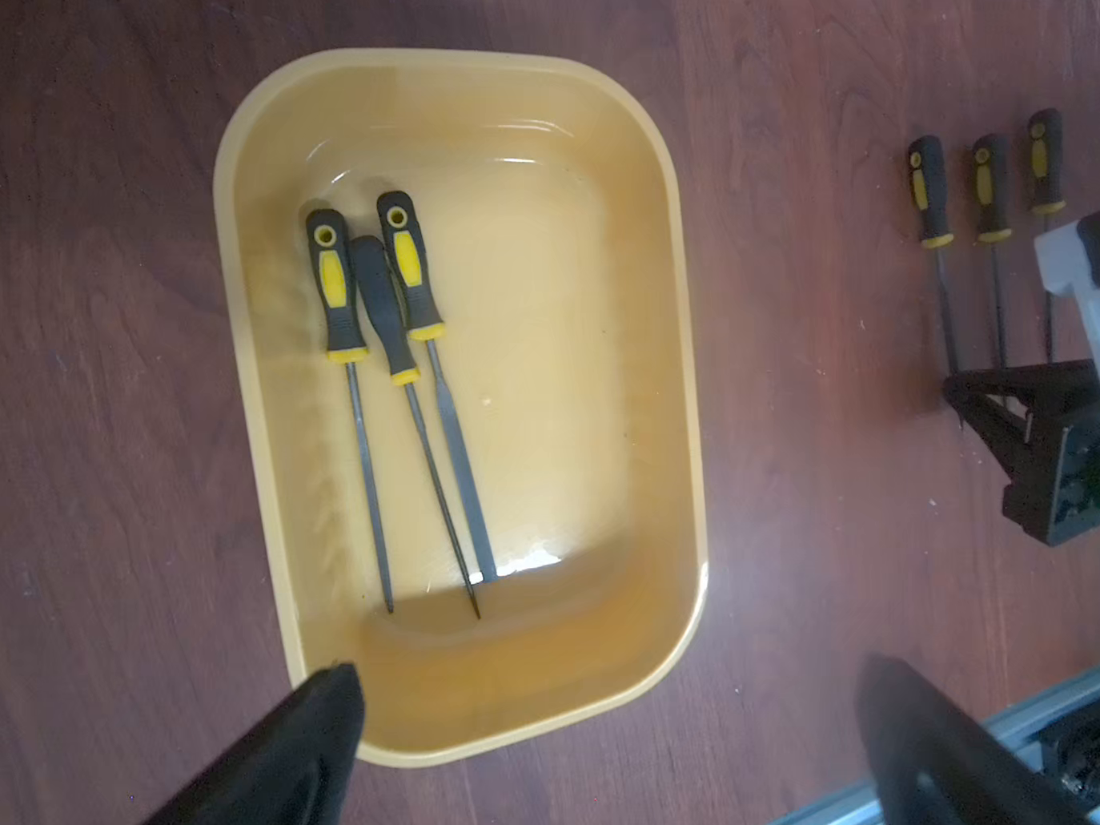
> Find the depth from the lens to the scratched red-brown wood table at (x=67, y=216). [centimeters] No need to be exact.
About 22 centimeters.
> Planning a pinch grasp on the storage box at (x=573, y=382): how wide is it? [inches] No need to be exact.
Best guess: 7 inches.
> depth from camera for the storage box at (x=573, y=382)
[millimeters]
That's 281 millimeters.
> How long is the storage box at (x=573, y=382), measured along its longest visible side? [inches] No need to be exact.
10 inches end to end.
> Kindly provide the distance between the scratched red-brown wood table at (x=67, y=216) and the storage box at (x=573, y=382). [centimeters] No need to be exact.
Around 22 centimeters, point to point.
